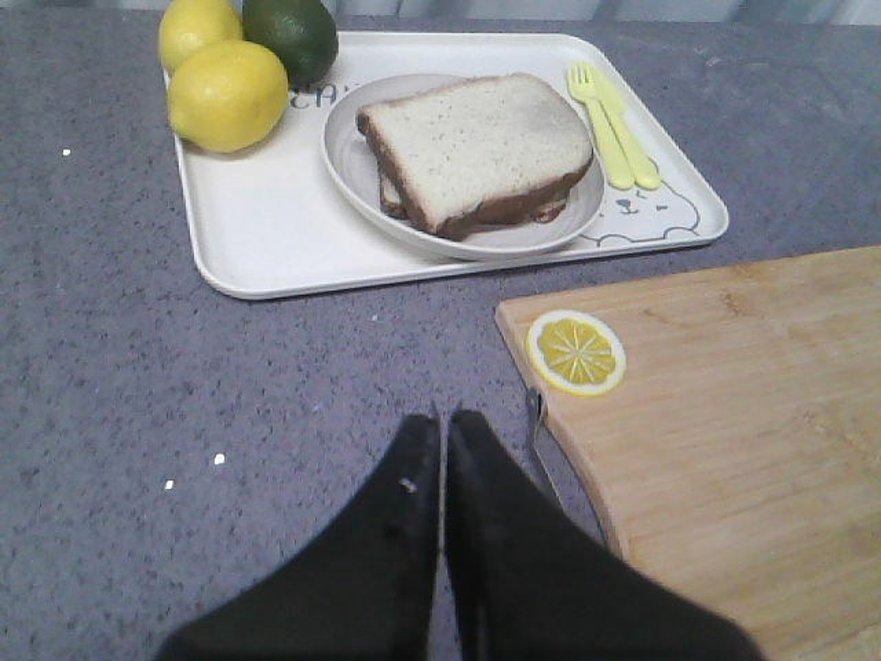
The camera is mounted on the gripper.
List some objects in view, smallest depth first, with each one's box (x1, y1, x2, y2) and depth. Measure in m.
- wooden cutting board: [497, 246, 881, 661]; 0.354 m
- lemon slice: [526, 310, 626, 395]; 0.377 m
- yellow lemon: [168, 41, 288, 153]; 0.415 m
- sandwich: [357, 73, 593, 240]; 0.419 m
- white tray: [175, 32, 728, 299]; 0.422 m
- white plate: [322, 74, 606, 260]; 0.470 m
- green avocado: [242, 0, 339, 88]; 0.476 m
- yellow knife: [588, 65, 661, 190]; 0.522 m
- yellow fork: [567, 63, 635, 190]; 0.587 m

